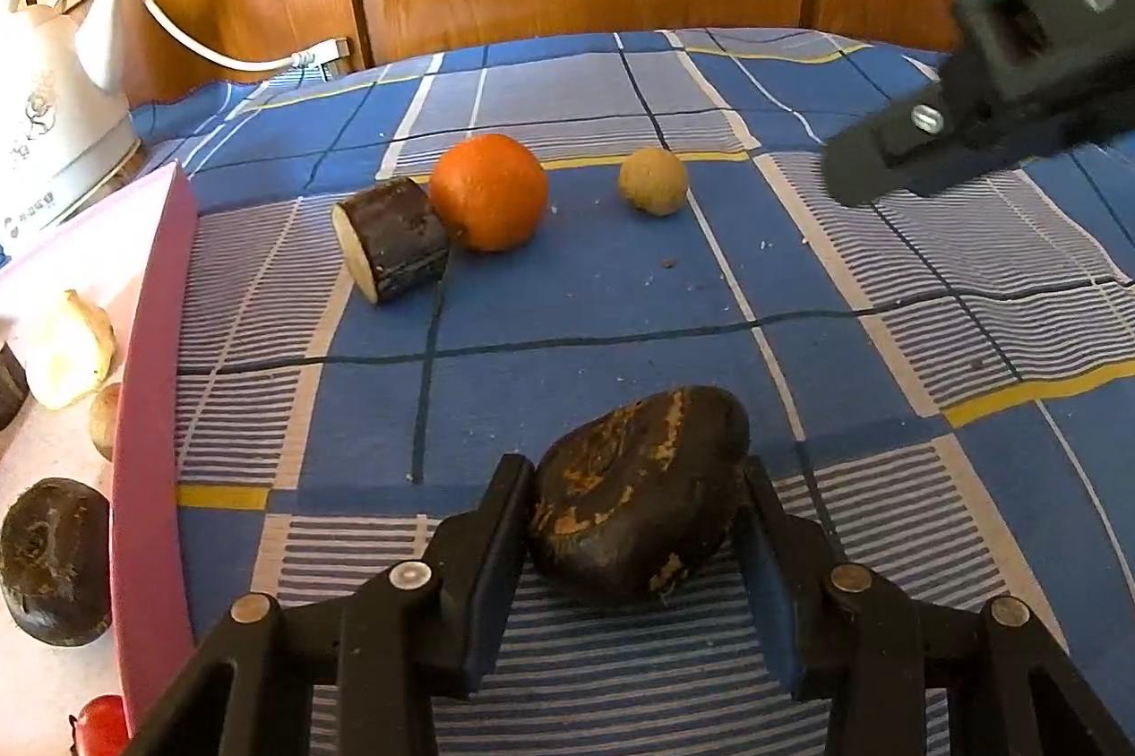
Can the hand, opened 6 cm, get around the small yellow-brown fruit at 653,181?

Yes.

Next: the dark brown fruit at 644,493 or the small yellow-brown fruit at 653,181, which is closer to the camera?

It's the dark brown fruit.

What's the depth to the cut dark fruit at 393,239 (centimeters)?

Maybe 15.5 cm.

